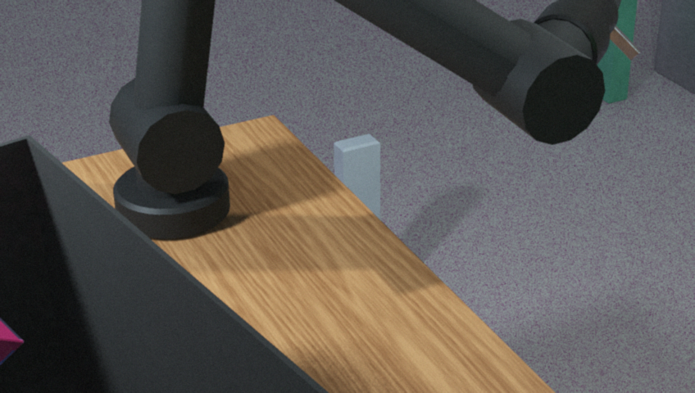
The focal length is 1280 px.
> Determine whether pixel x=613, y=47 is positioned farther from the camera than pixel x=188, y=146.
yep
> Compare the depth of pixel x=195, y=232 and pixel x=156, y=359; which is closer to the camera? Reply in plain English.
Pixel x=156, y=359.
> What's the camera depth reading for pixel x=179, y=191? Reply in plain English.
About 122 cm from the camera.
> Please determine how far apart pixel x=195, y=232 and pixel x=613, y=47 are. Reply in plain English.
Best guess: 195 cm.
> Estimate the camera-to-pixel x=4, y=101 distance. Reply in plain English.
Approximately 312 cm.
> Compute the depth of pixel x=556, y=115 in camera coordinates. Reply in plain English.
Roughly 115 cm from the viewpoint.
